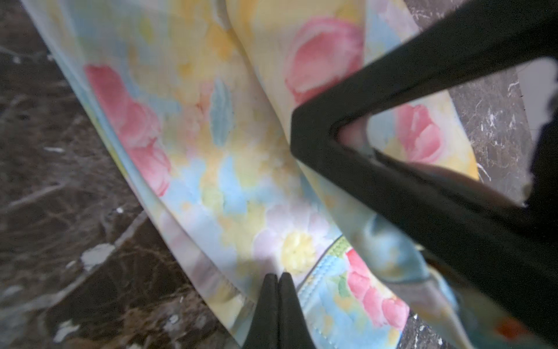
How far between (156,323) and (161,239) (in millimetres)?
30

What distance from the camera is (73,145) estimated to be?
0.07 metres

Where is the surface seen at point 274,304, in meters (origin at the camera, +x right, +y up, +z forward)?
(-0.001, -0.046, 0.074)

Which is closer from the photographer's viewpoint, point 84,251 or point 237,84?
point 84,251

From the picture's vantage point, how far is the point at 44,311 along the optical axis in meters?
0.06

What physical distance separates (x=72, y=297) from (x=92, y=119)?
0.06 m

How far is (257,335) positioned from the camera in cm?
6.1

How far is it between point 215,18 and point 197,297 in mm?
119

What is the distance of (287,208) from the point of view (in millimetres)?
103

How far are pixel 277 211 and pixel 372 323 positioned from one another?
8.6cm

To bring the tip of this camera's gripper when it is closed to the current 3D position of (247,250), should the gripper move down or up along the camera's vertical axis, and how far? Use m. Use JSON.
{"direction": "up", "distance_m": 0.017}

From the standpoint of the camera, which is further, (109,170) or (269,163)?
(269,163)

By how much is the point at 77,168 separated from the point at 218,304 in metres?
0.08

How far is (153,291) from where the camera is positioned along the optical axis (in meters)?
0.08

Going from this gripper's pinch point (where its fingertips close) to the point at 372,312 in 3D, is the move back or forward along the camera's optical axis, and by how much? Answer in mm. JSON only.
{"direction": "forward", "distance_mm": 22}

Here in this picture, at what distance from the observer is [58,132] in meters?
0.07

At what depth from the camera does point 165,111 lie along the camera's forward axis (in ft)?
0.27

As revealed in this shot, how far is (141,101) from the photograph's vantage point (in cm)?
8.0

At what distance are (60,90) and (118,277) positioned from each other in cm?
6.8

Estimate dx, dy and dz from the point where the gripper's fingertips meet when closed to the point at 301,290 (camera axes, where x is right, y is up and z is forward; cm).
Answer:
(1.4, -0.6, 0.9)

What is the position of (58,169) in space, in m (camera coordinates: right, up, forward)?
(-0.078, 0.002, 0.070)

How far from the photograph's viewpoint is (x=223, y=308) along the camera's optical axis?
88 mm

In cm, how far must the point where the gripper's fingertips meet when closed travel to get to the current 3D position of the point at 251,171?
5.4

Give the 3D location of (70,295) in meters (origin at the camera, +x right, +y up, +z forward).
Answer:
(-0.071, -0.039, 0.067)
